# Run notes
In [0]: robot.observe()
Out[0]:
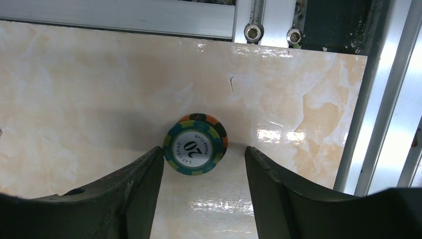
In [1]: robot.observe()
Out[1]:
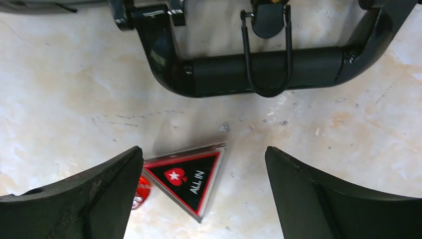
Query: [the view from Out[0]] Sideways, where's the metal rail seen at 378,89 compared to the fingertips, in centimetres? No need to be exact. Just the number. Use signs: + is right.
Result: +11
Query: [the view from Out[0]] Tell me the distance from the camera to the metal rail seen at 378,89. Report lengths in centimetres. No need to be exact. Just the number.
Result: 14
